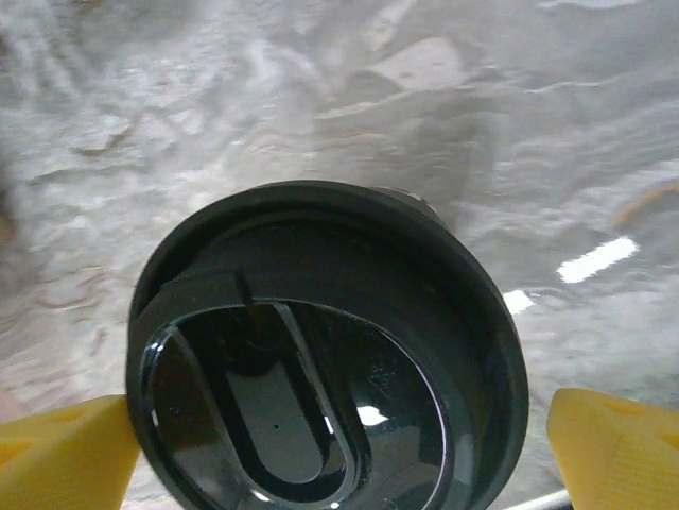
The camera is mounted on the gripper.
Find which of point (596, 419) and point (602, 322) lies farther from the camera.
Point (602, 322).
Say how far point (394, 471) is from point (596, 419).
1.6 in.
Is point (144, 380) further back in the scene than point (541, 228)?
No.
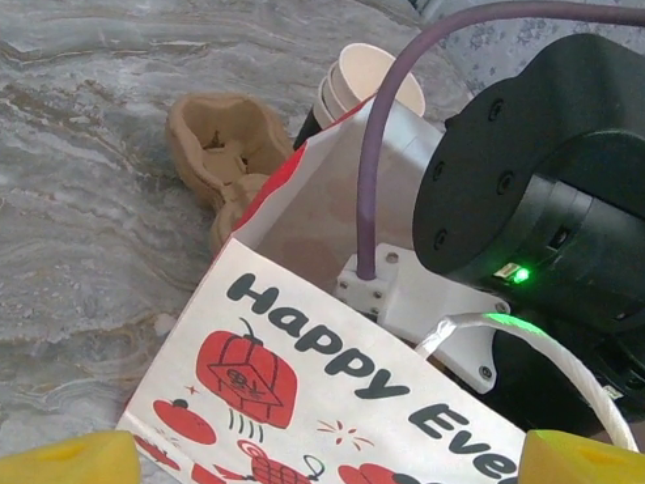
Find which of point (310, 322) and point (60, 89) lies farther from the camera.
Point (60, 89).
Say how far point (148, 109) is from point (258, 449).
14.4 in.
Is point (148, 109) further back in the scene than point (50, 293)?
Yes.
